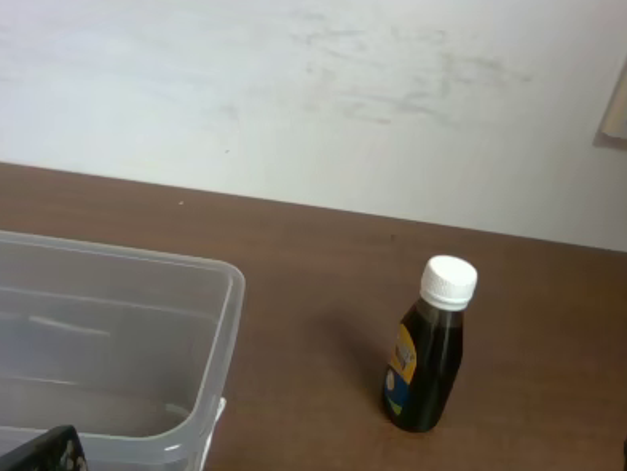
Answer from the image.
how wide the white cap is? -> To grasp the white cap, the gripper must open about 2.9 centimetres.
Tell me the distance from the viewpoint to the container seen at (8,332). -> Along the camera's viewing axis, the container seen at (8,332) is 29.6 centimetres out.
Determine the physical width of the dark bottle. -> To grasp the dark bottle, the gripper must open about 4.0 centimetres.
